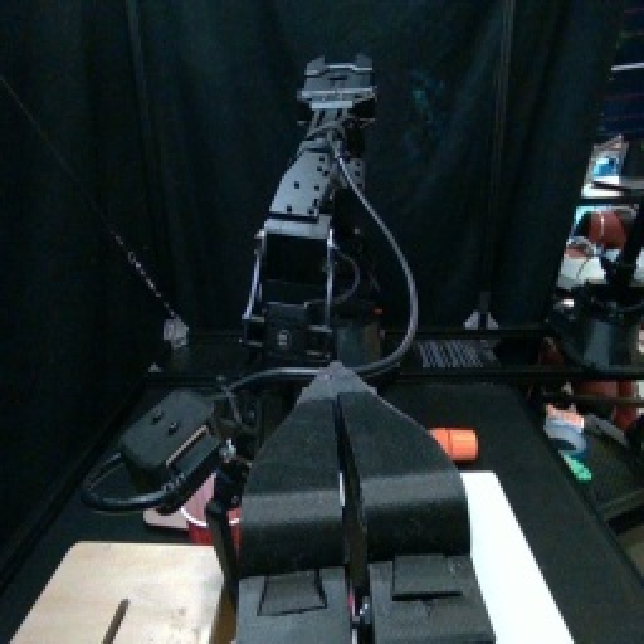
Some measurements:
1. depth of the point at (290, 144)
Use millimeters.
~843 mm
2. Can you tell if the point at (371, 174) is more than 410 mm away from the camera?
yes
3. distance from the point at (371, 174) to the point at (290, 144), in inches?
~7.2 in
